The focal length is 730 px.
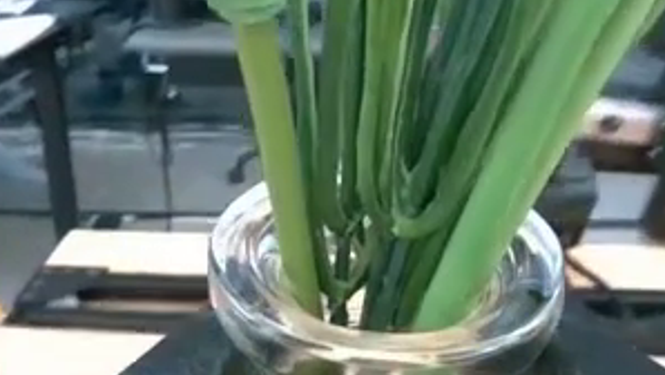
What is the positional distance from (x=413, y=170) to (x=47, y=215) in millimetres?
2482

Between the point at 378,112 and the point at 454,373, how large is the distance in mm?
31

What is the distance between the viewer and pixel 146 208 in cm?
229.6

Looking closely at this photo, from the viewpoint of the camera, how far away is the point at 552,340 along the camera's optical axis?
8.5 cm

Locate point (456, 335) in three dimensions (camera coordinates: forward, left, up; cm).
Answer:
(8.6, -1.4, -1.7)

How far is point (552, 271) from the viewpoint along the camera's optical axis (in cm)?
9.2

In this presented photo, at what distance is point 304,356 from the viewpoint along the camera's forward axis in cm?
8.3

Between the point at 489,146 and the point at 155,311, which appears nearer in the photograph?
the point at 489,146

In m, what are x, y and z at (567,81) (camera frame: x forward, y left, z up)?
(0.077, -0.024, 0.011)

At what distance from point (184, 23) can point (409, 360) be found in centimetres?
86.2

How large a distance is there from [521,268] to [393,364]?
0.023 metres

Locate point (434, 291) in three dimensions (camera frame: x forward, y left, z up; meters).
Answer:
(0.087, -0.012, -0.012)

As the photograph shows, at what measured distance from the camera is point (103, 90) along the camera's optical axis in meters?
2.940

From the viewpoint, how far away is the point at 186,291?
1.886 ft

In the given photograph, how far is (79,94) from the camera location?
2.917 metres

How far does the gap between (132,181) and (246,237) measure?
247.1 centimetres

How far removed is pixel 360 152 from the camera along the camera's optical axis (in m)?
0.084

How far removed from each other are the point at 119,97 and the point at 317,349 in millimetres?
3029

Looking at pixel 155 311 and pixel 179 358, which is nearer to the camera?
pixel 179 358

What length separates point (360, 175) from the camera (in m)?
0.085

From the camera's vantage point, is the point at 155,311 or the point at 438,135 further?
the point at 155,311
